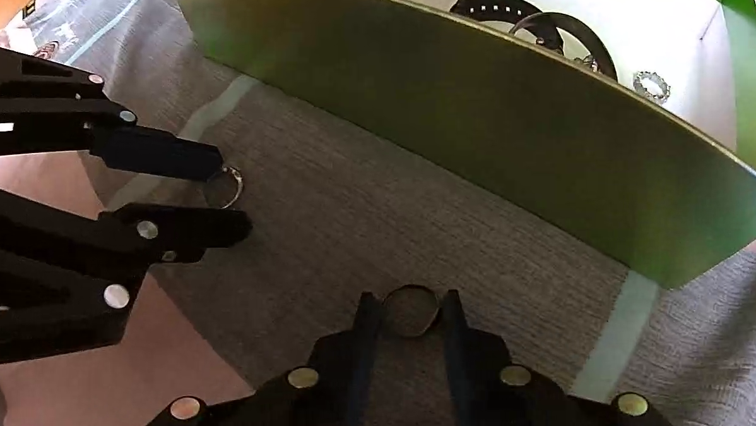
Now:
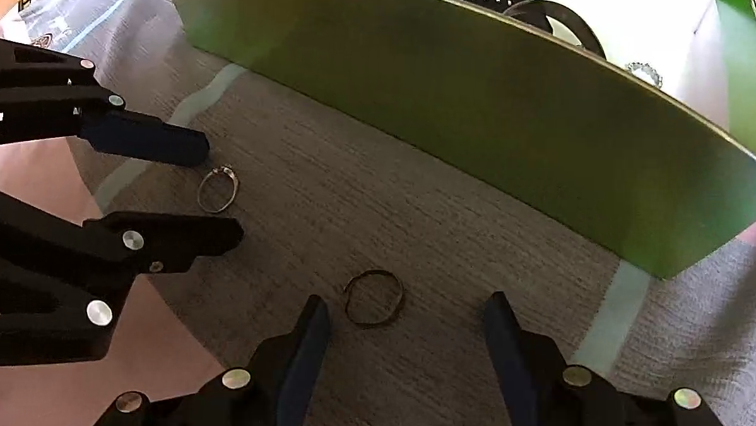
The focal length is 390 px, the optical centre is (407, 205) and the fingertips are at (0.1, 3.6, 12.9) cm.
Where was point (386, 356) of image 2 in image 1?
[402, 366]
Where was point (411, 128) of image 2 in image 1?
[424, 142]
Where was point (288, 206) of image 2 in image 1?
[301, 219]
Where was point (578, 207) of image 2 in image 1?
[591, 223]
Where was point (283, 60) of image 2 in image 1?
[294, 72]
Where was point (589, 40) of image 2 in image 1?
[599, 51]
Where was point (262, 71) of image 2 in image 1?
[274, 83]
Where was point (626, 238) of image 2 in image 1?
[634, 250]
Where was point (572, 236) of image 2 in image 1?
[583, 248]
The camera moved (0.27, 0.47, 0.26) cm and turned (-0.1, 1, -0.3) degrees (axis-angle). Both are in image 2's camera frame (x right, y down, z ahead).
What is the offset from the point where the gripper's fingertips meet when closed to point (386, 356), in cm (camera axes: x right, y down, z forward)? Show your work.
Match in image 1: (402, 366)
Lens distortion: small
Without the rotation = (402, 366) rotated by (0.1, -1, 0.3) degrees = (394, 365)
Shift in y = 365 - 356 = 9 px, too small to triangulate
Estimated depth ~ 11.9 cm
Right of the camera ~ -0.7 cm
Down from the camera ~ 4.9 cm
Offset = (right, down, depth) - fingertips = (-0.7, 4.9, 11.9) - (0.1, 3.6, 12.9) = (-0.8, 1.3, -1.0) cm
Between the fingers? yes
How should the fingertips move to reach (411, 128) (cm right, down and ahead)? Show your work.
Match in image 1: (424, 142)
Lens distortion: small
Without the rotation = (424, 142) rotated by (0.1, -1, 0.3) degrees = (418, 141)
Shift in y = 141 - 128 = 13 px
Pixels from centre = 141 - 205 = -64 px
Depth = (focal length * move down - pixels from centre * move ahead) / shift = (390 * 0.47 - (-64) * 0.26) / 13 = (183.3 - (-16.64)) / 13 = 199.94 / 13 = 15.4 cm
Right of the camera = (x - centre x) * depth / focal length = (411 - 407) * 15.4 / 390 = 0.2 cm
Down from the camera = (y - centre y) * depth / focal length = (128 - 205) * 15.4 / 390 = -3.0 cm
Offset = (right, down, depth) - fingertips = (0.2, -3.0, 15.4) - (0.1, 3.6, 12.9) = (0.1, -6.6, 2.5) cm
Between the fingers? no
